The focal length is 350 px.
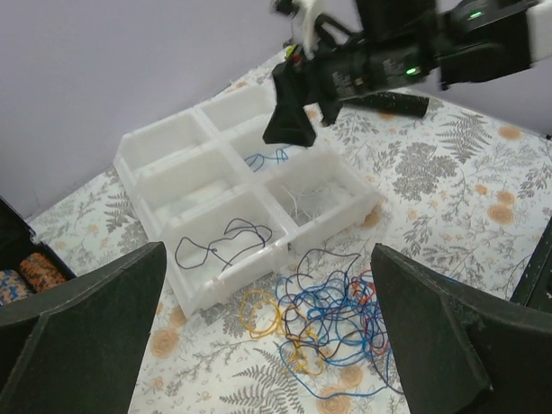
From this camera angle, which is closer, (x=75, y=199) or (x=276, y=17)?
(x=75, y=199)

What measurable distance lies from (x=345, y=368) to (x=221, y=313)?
18.4 cm

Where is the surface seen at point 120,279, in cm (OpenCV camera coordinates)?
(-4.6, 2.2, 10.4)

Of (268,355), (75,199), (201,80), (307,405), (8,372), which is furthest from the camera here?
(201,80)

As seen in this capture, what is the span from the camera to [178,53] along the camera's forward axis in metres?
0.735

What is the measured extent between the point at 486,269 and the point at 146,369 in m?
0.505

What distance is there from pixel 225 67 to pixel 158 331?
2.068 feet

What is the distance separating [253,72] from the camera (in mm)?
894

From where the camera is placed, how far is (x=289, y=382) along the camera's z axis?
0.445m

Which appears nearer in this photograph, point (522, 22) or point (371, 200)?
point (522, 22)

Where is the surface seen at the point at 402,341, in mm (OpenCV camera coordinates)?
(42, 44, 116)

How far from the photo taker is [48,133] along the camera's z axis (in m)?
0.606

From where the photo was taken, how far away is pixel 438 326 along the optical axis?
0.299ft

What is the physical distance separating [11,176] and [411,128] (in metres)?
0.751

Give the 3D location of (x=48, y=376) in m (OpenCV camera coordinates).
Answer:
(-0.047, 0.035, 0.071)

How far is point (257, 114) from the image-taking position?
0.773 meters

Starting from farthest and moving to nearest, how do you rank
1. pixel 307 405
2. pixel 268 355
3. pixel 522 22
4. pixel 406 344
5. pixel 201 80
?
pixel 201 80 → pixel 268 355 → pixel 307 405 → pixel 522 22 → pixel 406 344

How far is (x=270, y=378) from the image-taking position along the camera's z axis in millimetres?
448

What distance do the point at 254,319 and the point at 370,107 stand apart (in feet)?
1.689

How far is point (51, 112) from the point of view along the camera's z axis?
1.951 feet

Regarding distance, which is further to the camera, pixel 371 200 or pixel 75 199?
pixel 75 199

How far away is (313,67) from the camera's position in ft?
1.248

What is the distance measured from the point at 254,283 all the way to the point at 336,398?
19.1 cm
